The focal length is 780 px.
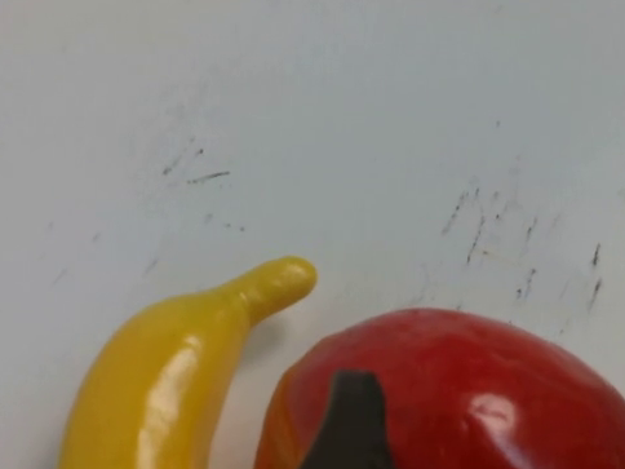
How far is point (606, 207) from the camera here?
228 millimetres

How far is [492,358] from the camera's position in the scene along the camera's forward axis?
0.419 feet

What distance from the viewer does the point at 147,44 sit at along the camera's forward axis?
298 mm

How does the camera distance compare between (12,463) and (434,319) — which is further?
(12,463)

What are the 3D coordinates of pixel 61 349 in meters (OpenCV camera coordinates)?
(-0.073, 0.034, 0.225)

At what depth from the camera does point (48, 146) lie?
27.4cm

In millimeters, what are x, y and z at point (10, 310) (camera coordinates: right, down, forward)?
(-92, 23, 236)

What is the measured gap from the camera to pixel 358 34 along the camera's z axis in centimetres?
28.5

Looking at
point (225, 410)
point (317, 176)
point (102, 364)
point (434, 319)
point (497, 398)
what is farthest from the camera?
point (317, 176)

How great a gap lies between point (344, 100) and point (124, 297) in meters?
0.099

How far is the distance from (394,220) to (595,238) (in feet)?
0.186

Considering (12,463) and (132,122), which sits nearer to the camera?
(12,463)

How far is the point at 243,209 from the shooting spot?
0.806 feet

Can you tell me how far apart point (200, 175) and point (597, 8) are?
147mm

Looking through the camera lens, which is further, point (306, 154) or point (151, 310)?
point (306, 154)

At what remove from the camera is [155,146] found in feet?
0.875

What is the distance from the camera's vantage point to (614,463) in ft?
0.381

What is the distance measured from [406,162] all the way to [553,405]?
13.8cm

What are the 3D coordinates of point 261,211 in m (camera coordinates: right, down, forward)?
(-0.016, -0.007, 0.244)

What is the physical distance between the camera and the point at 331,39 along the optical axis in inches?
11.23

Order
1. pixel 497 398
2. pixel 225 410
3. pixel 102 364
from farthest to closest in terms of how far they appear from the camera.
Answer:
pixel 225 410, pixel 102 364, pixel 497 398

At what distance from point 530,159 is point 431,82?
46mm

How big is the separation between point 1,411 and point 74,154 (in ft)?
0.309
